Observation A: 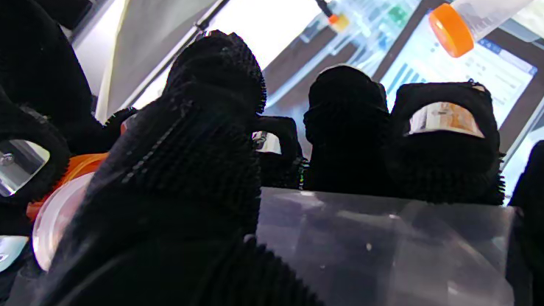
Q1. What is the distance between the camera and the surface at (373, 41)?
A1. Roughly 0.940m.

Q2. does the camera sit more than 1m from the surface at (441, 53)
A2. No.

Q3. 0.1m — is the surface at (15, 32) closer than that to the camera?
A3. No.

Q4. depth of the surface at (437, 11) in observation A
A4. Roughly 0.233m.

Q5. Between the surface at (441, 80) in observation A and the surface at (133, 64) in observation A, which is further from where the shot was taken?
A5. The surface at (133, 64) in observation A.

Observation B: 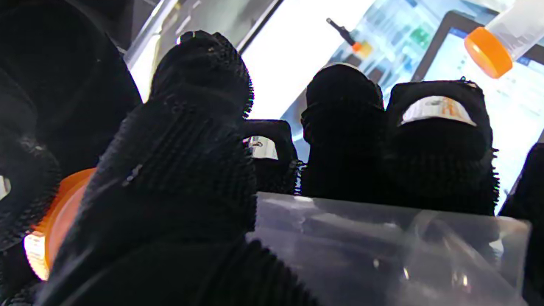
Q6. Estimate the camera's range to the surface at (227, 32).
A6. Roughly 1.721m.

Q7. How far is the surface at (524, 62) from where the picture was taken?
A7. Roughly 0.690m.

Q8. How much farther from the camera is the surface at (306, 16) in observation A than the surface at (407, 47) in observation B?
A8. 0.160m.

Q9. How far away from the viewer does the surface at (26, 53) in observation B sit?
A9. Roughly 0.186m.

